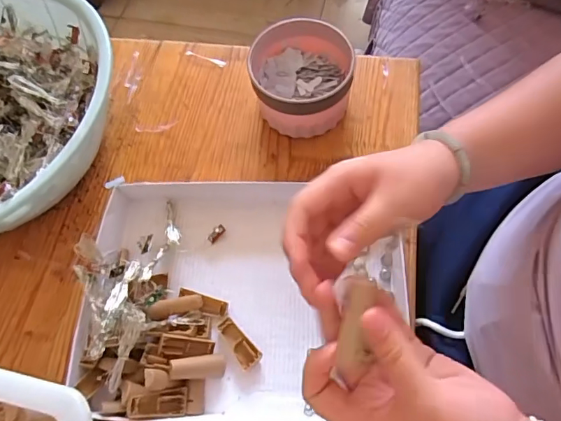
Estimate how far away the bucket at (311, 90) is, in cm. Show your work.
Endpoints: (301, 17), (301, 138)
Actual size ≈ 13.9 cm
Apparent size = 138 - 17 = 121 px
Focal length ≈ 450 px
Depth = focal length × actual size / apparent size = 450 × 13.9 / 121 = 51.7 cm
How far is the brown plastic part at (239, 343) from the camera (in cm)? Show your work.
Endpoints: (221, 319), (256, 365)
Actual size ≈ 5.4 cm
Apparent size = √((256 - 221)² + (365 - 319)²) = 58 px
Depth = focal length × actual size / apparent size = 450 × 5.4 / 58 = 41.9 cm
